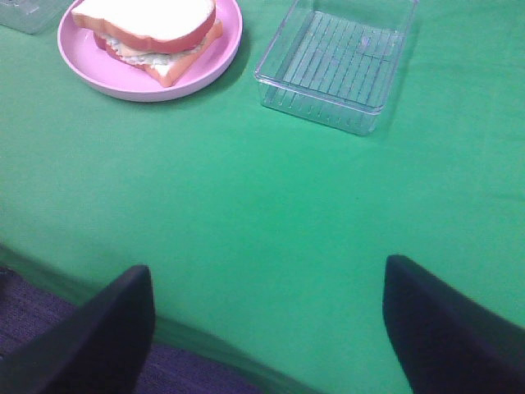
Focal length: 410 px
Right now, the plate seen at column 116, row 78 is 397 millimeters from the gripper tips.
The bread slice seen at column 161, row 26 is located 379 millimeters from the end effector's fingertips.
